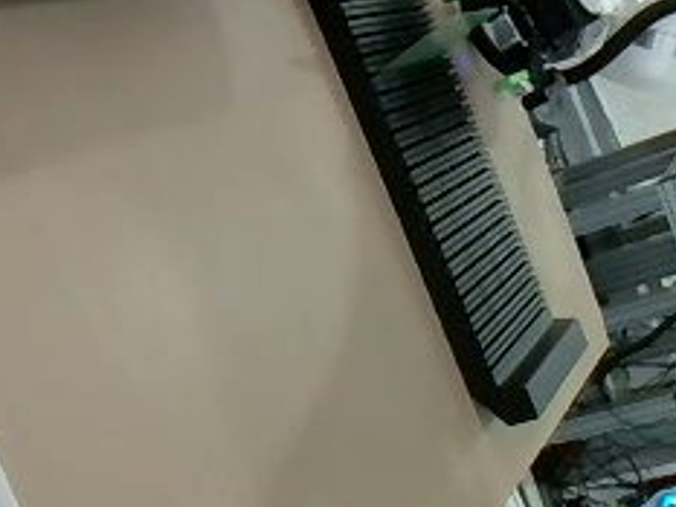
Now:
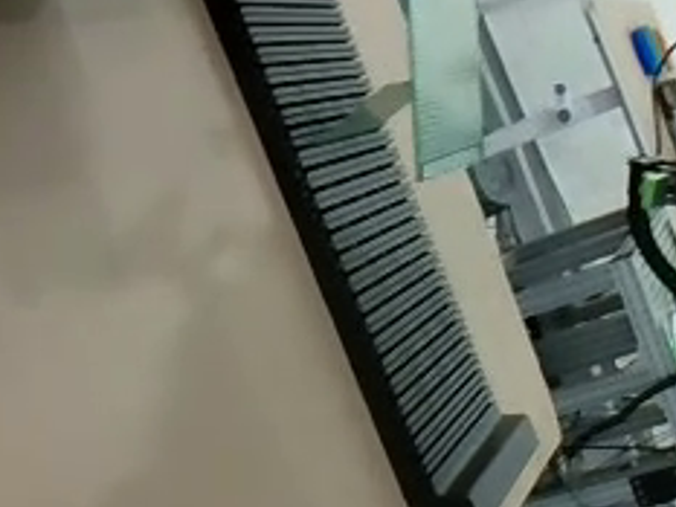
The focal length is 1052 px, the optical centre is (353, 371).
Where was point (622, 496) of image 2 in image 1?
[667, 413]
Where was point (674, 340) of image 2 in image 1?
out of view
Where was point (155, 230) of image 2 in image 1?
[252, 147]
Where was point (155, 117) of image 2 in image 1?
[247, 48]
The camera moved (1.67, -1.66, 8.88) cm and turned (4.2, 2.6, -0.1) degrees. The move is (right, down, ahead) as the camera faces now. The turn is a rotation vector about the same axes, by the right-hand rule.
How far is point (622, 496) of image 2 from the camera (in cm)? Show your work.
Same point in image 1: (667, 413)
Lens distortion: too large to triangulate
Estimated depth ≈ 264.9 cm
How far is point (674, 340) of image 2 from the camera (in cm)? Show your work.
Same point in image 1: out of view, so can't triangulate
Estimated depth ≈ 246.1 cm
